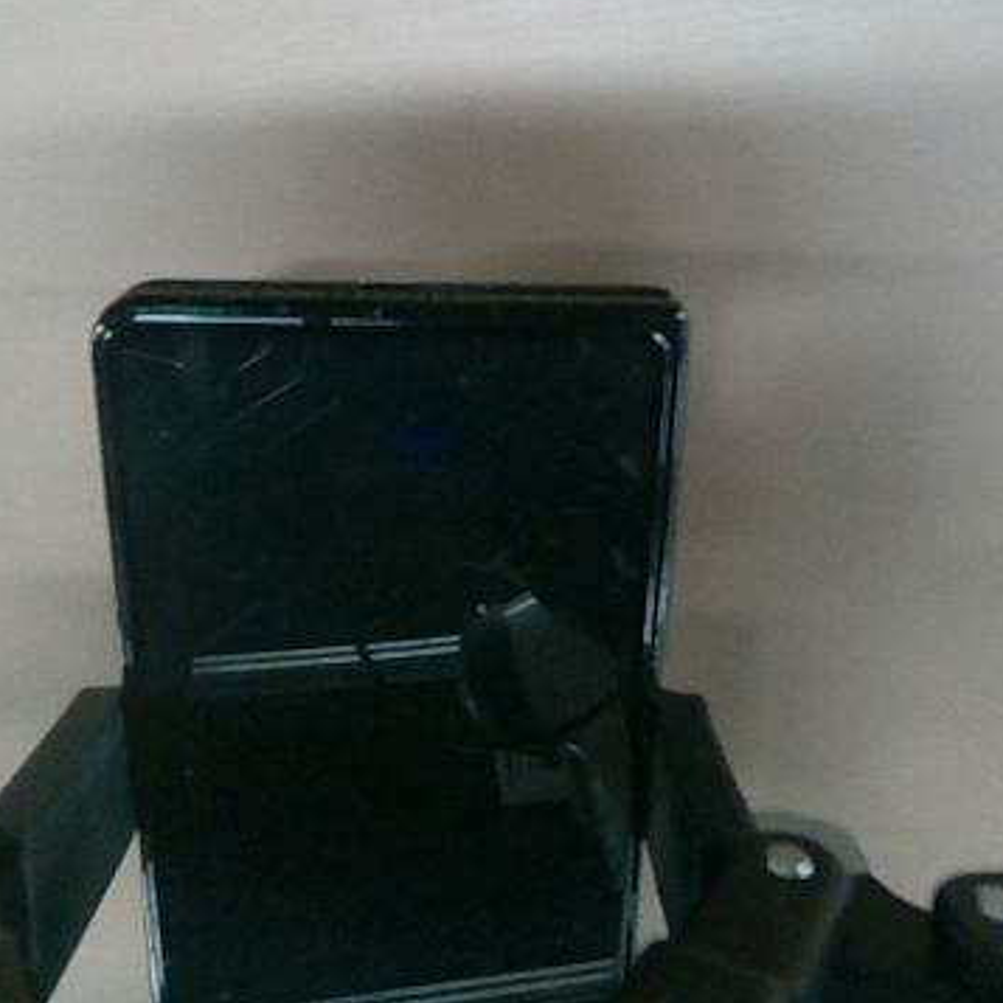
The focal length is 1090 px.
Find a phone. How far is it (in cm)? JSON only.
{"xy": [391, 493], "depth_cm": 13.3}
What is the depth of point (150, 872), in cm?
14.6
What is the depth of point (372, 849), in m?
0.15
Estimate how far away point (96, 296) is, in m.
0.18
